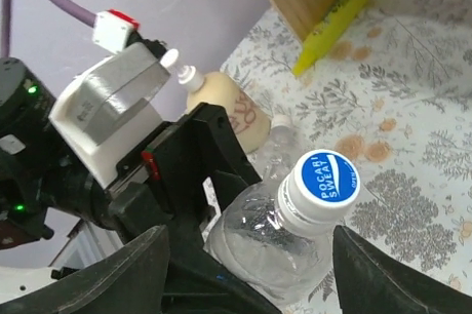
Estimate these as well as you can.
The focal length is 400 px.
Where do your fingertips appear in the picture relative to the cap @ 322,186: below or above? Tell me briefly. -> In the picture, the fingertips are below the cap @ 322,186.
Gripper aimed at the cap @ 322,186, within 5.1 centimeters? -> Yes
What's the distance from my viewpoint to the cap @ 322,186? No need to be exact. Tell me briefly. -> 17 centimeters.
